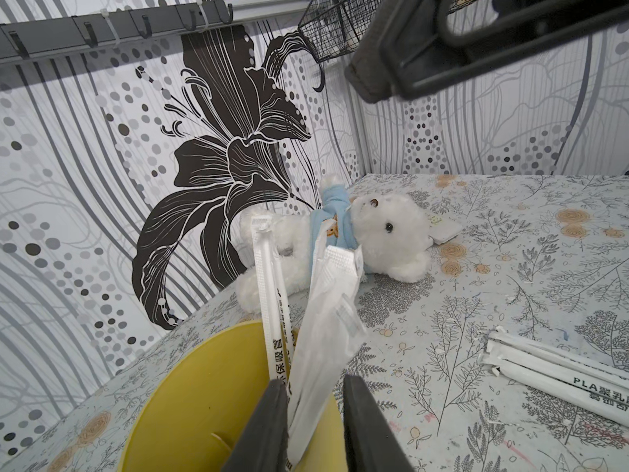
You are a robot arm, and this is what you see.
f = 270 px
### Which way to the teddy bear at (386, 232) from the tool tip, left or right?
right

### Depth reading at the teddy bear at (386, 232)? Measure in millimetres.
372

